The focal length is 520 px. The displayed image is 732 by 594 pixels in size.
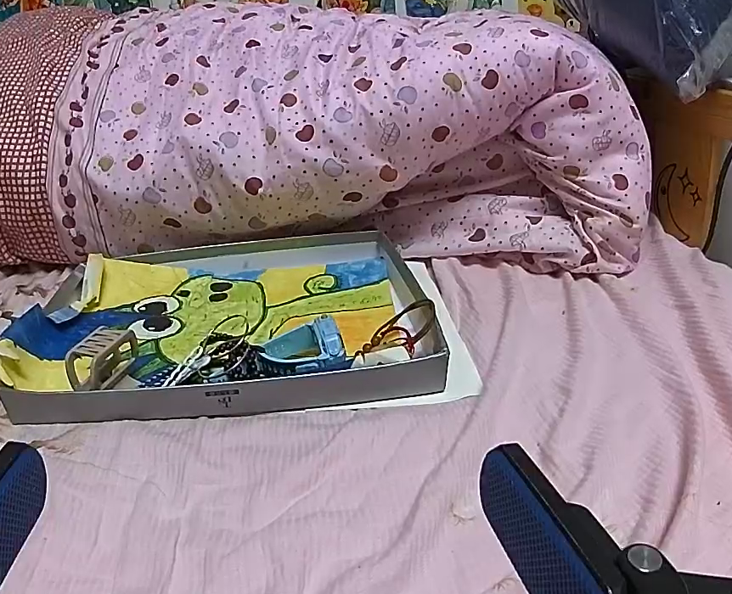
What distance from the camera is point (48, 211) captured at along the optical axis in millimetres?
530

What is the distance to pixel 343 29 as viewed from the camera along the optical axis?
594 mm

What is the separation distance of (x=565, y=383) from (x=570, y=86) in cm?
31.1

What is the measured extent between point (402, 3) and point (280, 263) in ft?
2.98

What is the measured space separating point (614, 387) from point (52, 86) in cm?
69.0

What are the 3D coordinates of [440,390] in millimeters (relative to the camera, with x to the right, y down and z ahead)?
(56, 69, 383)

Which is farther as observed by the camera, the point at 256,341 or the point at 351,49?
the point at 351,49

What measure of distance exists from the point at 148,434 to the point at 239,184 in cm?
28.1

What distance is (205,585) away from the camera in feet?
0.75

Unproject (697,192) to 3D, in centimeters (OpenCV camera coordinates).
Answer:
(41.5, -12.4, 53.9)

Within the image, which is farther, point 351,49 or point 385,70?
point 351,49

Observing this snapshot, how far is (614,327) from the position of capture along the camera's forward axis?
423mm

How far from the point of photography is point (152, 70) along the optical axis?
56.2 centimetres

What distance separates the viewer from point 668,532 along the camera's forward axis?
0.752 feet

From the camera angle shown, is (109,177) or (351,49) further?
(351,49)

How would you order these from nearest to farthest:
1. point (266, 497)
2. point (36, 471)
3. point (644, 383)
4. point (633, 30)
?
point (36, 471)
point (266, 497)
point (644, 383)
point (633, 30)

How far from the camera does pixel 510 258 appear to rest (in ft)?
1.87

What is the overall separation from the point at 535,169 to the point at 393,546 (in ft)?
1.47

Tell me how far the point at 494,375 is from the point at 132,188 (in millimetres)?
406

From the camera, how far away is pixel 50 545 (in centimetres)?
23.6

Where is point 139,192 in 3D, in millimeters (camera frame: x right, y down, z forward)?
(-238, -114, 511)

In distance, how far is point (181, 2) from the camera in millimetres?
1054

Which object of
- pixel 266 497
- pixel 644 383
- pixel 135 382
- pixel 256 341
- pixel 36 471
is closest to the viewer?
pixel 36 471
